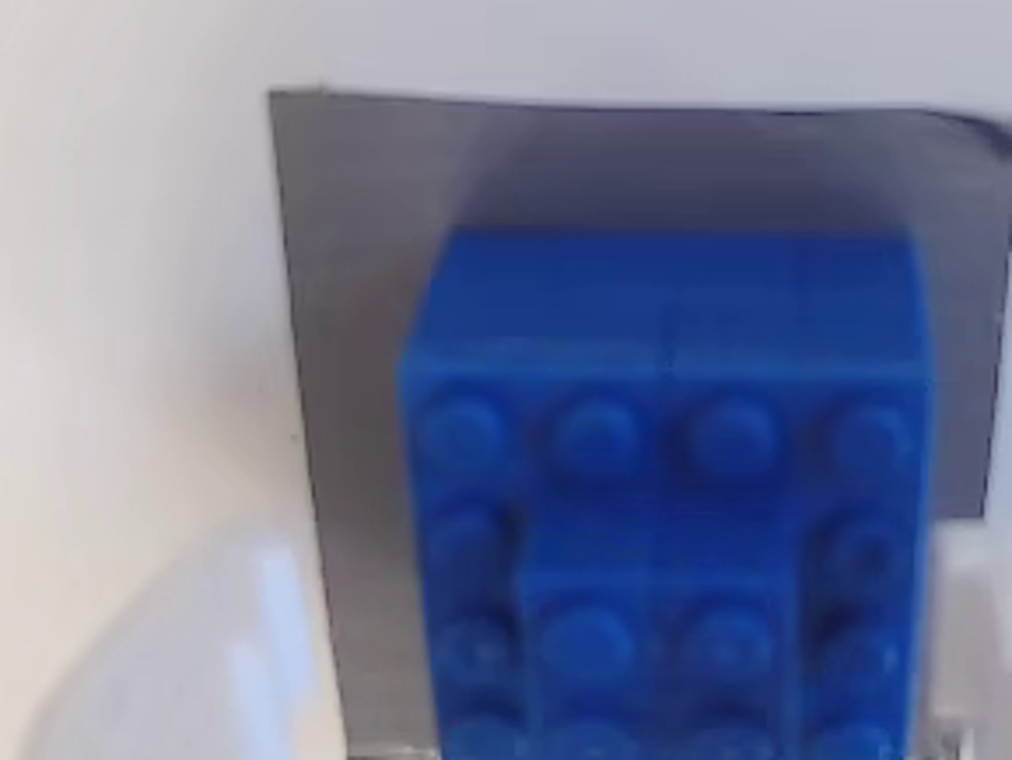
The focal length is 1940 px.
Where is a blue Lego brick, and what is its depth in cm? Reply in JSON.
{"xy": [667, 429], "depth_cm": 11.6}
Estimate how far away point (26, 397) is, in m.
0.138
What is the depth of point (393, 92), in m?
0.127
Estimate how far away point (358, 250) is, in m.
0.132
